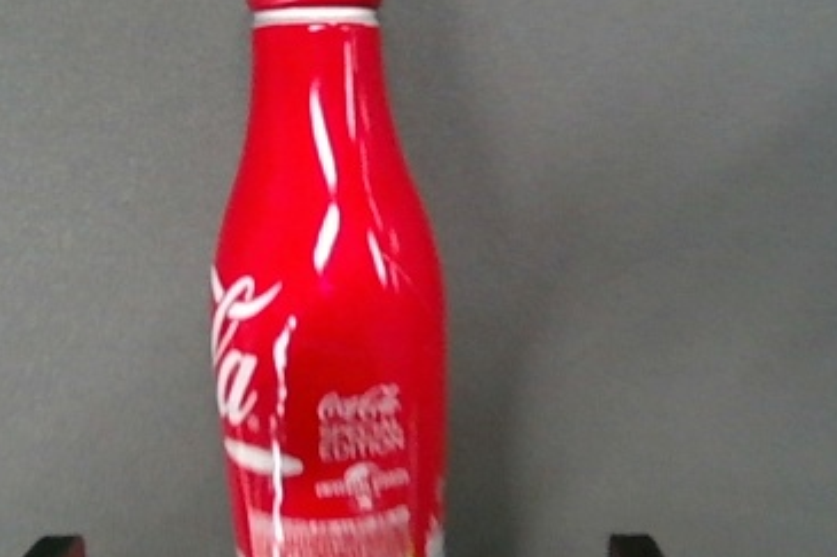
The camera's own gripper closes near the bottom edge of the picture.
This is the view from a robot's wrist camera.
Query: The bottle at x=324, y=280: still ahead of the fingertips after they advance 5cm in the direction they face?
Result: nope
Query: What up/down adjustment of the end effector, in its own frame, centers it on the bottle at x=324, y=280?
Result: 4.4cm up
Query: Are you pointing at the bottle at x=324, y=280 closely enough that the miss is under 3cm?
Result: nope
